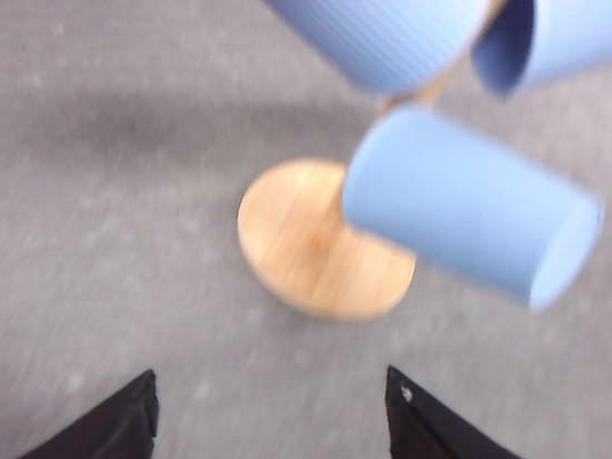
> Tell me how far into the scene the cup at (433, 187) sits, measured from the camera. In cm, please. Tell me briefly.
Looking through the camera, the cup at (433, 187) is about 24.6 centimeters away.
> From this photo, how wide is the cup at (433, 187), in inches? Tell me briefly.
From the image, the width of the cup at (433, 187) is estimated at 2.6 inches.
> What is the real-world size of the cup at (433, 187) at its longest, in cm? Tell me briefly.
The longest side of the cup at (433, 187) is approximately 12.8 centimeters.
